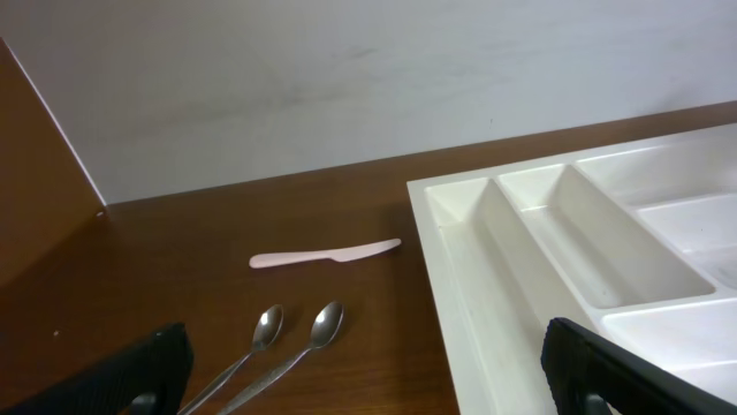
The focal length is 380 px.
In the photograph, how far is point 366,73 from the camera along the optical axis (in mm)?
565

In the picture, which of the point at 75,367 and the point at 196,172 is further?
the point at 196,172

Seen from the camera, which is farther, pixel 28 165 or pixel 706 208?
pixel 28 165

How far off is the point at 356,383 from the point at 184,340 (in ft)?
0.676

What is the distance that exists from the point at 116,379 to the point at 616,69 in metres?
0.673

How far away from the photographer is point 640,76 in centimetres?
55.0

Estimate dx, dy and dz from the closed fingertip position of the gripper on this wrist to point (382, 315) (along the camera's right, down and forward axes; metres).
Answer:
(0.012, 0.060, 0.232)

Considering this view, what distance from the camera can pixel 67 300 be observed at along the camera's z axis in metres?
0.442

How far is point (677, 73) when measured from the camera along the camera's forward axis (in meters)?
0.545

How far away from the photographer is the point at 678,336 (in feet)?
0.758

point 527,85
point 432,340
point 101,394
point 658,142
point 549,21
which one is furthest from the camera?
point 527,85

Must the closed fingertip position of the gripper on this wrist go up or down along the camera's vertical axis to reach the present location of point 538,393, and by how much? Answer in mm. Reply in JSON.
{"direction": "down", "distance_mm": 89}

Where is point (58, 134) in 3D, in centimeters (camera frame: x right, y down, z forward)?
(-52.3, -12.4, 62.0)

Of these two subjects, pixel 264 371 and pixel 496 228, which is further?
pixel 496 228

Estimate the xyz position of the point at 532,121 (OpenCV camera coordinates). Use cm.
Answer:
(25.7, -13.7, 59.0)

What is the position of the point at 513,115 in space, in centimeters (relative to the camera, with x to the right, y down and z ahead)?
(22.5, -14.6, 58.7)

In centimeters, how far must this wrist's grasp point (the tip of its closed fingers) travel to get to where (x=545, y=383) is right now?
21.3

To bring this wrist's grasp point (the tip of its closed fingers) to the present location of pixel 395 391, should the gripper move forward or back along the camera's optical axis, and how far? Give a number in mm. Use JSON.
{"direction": "forward", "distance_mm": 168}

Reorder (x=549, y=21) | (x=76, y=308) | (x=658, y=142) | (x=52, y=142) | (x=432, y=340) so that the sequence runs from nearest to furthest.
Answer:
(x=432, y=340) < (x=658, y=142) < (x=76, y=308) < (x=549, y=21) < (x=52, y=142)

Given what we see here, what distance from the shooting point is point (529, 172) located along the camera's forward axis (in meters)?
0.401

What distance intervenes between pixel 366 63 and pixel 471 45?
0.155 meters

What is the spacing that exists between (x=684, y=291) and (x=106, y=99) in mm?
764

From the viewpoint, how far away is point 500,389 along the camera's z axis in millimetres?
253

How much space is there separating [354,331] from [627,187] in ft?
1.105

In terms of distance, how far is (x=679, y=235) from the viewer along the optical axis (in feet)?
1.048

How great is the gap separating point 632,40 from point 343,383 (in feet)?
1.954

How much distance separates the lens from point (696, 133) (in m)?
0.397
